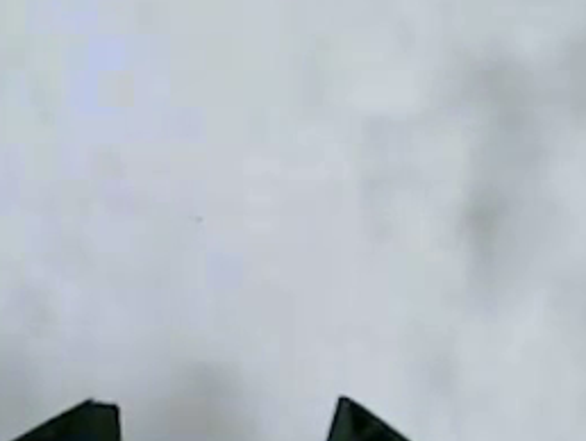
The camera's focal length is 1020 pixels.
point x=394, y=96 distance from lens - 16.3 centimeters
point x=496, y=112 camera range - 16.0 centimeters
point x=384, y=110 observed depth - 16.3 centimeters
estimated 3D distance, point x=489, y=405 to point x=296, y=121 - 5.3 centimeters
